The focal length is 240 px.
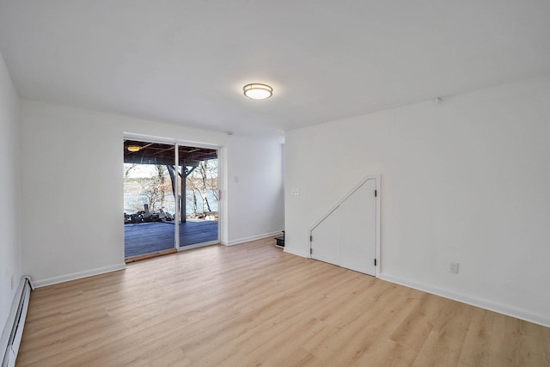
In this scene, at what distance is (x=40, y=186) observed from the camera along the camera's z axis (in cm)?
319

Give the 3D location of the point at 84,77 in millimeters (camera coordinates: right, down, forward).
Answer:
(-1953, -1084, 2445)

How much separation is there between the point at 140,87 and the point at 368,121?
3.09 meters

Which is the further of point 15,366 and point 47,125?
point 47,125

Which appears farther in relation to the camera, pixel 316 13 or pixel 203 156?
pixel 203 156

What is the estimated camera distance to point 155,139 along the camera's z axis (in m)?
4.45

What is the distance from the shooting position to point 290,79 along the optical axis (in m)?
2.47

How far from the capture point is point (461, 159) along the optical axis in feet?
9.30

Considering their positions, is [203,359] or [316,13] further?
[203,359]

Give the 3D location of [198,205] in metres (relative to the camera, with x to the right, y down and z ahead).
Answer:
(-1.71, 0.50, 5.37)

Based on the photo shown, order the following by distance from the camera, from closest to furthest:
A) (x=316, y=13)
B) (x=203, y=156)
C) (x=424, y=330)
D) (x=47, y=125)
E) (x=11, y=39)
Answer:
(x=316, y=13)
(x=11, y=39)
(x=424, y=330)
(x=47, y=125)
(x=203, y=156)

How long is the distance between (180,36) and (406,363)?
2997 mm

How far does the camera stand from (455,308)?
104 inches

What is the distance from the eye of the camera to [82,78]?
2467 mm

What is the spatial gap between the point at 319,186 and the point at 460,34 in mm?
2856

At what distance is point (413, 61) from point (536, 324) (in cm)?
282

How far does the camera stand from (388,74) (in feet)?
7.75

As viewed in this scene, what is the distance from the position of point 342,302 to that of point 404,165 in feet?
6.49

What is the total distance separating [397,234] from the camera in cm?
335

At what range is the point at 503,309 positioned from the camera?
2.54 m

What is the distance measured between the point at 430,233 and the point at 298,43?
9.10ft

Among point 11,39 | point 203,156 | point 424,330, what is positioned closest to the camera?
point 11,39

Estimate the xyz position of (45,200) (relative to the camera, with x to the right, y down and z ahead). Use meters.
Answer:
(-3.10, 0.23, 3.22)
